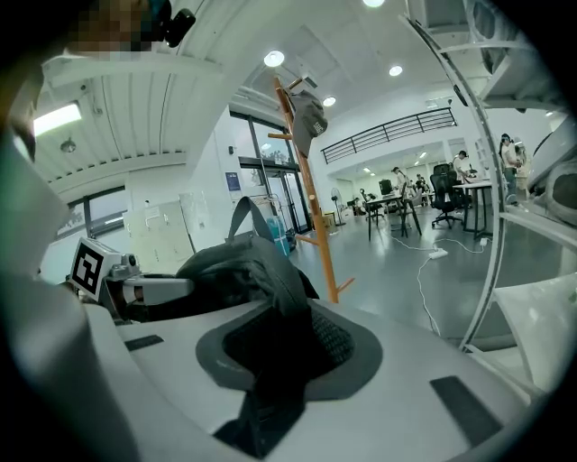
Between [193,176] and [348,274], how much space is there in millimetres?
3202

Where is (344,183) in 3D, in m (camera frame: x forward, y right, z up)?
(6.685, 2.860, 2.551)

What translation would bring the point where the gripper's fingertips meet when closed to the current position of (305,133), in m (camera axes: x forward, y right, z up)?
(0.272, 0.054, 0.369)

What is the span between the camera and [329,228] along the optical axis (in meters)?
4.65

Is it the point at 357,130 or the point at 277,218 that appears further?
the point at 357,130

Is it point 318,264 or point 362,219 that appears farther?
point 362,219

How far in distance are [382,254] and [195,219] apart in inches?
118.28

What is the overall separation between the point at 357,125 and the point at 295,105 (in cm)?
636.1

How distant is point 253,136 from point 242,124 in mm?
549

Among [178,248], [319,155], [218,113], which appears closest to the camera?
[218,113]

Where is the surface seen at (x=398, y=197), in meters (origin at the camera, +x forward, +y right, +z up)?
(2.167, 2.072, 0.668)

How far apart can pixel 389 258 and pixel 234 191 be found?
3.21 meters

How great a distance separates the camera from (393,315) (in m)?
0.79

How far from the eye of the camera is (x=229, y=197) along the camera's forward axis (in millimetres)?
2816

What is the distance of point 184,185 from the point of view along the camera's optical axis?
213.5cm

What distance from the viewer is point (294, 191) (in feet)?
16.05

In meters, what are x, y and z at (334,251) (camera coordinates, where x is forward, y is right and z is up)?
(2.511, 0.827, -0.365)

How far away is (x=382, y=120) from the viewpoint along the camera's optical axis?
3.75 meters

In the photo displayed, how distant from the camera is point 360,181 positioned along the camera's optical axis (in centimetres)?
592.1

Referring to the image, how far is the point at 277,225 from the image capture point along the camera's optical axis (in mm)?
2608

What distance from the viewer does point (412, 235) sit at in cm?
200.4

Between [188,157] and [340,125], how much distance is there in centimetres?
596.1

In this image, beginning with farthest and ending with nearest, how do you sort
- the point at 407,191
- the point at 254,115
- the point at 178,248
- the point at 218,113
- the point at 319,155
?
the point at 319,155 → the point at 254,115 → the point at 407,191 → the point at 178,248 → the point at 218,113

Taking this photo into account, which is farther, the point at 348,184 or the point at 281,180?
the point at 348,184

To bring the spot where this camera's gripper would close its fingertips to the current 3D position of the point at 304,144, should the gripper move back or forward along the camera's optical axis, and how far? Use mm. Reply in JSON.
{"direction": "forward", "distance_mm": 289}

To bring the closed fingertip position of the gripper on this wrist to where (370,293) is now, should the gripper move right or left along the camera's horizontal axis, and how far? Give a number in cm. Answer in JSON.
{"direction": "right", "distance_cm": 77.7}

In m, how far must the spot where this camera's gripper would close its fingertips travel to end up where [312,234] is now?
4.50
